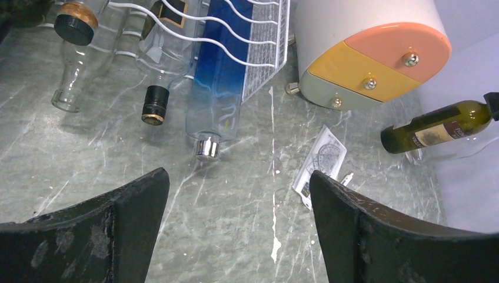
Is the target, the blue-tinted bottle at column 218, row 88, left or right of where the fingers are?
left
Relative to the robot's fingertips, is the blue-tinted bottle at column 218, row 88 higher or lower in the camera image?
higher
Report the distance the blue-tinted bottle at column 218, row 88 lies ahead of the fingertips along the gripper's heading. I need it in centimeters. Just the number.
22.6
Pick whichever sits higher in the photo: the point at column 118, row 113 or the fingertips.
the point at column 118, row 113
